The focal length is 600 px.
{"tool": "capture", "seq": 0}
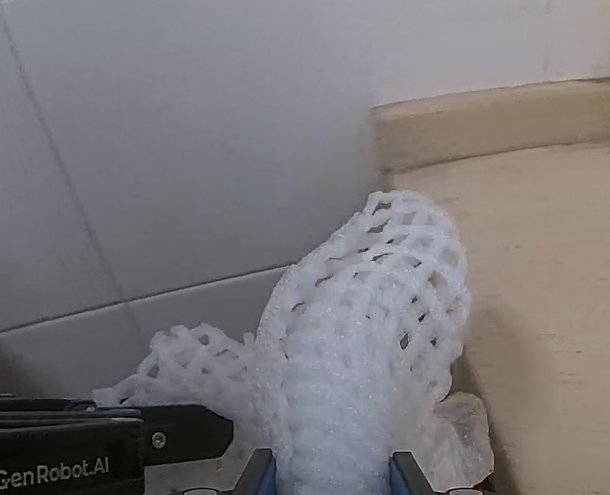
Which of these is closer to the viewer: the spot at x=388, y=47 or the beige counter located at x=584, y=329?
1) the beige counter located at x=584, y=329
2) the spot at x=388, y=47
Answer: 1)
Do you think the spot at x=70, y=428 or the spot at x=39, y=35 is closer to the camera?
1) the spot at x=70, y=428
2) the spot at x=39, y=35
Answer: 1)
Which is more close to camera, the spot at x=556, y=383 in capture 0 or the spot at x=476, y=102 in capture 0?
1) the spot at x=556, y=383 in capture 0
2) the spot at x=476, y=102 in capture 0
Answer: 1)
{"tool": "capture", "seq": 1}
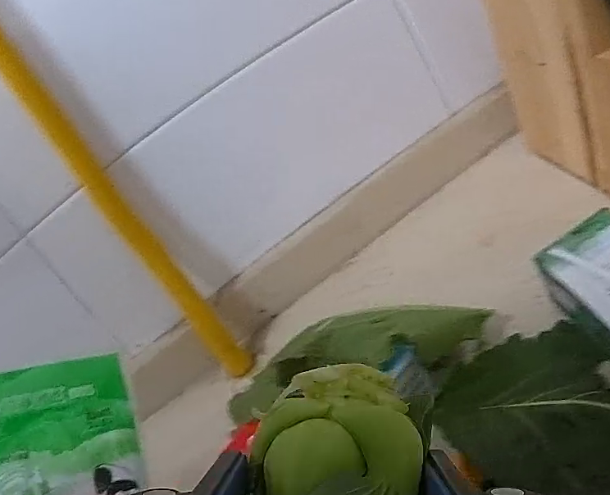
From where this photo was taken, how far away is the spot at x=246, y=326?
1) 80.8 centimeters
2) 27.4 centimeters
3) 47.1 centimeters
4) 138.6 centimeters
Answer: 3)
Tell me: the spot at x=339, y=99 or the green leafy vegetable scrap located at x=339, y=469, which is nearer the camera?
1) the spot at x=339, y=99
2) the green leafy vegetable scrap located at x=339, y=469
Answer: 2)
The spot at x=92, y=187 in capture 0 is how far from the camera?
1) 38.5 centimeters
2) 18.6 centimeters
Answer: 1)
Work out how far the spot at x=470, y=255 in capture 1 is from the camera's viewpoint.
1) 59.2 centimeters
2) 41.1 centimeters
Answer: 2)
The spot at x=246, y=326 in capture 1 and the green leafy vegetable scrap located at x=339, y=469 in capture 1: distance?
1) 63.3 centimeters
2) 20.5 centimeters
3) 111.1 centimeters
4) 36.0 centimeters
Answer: 4)
